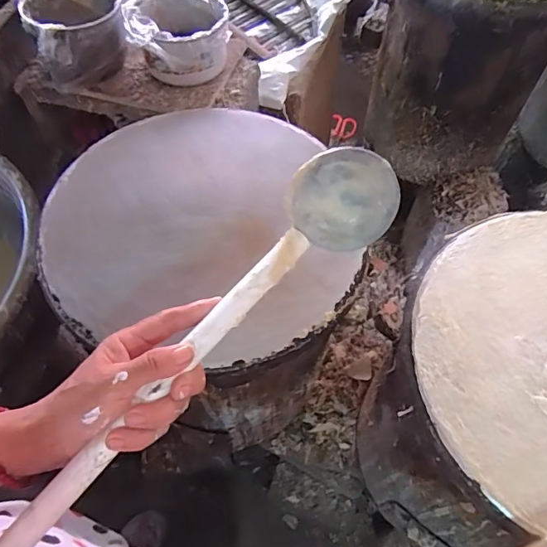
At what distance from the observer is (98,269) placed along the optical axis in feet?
1.70

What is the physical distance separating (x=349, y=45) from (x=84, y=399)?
2.20m

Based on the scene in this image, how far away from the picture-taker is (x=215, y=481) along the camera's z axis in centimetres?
116.9

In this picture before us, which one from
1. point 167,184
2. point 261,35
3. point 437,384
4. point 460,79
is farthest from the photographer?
point 261,35

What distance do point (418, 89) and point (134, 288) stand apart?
2.561ft

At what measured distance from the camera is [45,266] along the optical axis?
525 millimetres

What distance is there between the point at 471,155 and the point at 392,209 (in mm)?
831

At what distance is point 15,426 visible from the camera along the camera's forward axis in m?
0.31

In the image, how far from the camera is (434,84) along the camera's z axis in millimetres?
949

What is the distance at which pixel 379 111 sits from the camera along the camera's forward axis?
1.14 m

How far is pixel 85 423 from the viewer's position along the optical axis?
0.31 m

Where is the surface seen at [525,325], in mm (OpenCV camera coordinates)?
(273, 55, 494)

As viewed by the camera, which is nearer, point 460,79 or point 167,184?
point 167,184

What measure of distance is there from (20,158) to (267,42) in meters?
0.57

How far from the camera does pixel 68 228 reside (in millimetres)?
556

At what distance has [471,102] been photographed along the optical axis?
95.8 centimetres

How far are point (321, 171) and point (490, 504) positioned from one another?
0.34 m

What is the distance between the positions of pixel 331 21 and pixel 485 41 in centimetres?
37.4

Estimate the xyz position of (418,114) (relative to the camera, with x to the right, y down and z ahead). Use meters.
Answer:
(0.329, -0.359, 1.030)

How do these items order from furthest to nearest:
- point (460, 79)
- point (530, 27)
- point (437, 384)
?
point (460, 79) > point (530, 27) > point (437, 384)

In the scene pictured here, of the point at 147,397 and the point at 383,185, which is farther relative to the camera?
the point at 383,185

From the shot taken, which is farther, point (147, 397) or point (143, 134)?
point (143, 134)

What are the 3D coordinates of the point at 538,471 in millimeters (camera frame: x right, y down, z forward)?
(248, 185, 429)
